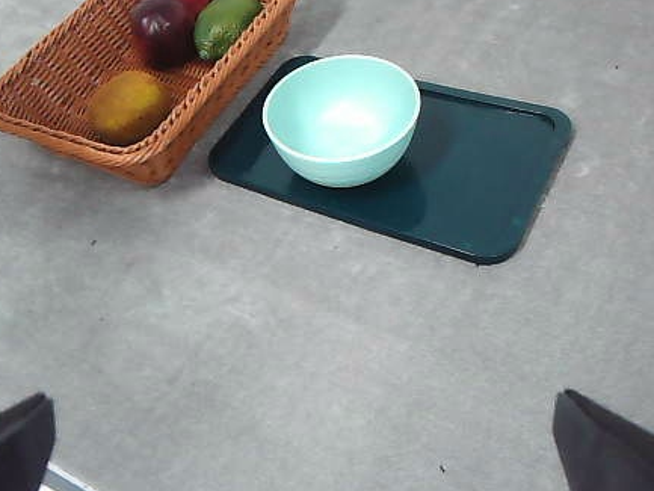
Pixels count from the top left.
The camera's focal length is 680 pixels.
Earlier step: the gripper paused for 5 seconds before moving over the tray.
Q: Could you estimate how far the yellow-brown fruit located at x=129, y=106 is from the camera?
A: 0.565 metres
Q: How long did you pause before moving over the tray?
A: 5 seconds
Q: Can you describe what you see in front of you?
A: I see a light mint bowl sitting on a dark tray, next to a woven basket of fruit on a grey surface.
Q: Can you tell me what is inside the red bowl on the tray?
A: The bowl on the tray is light mint green, not red, and it looks empty.
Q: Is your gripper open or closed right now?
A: It's open
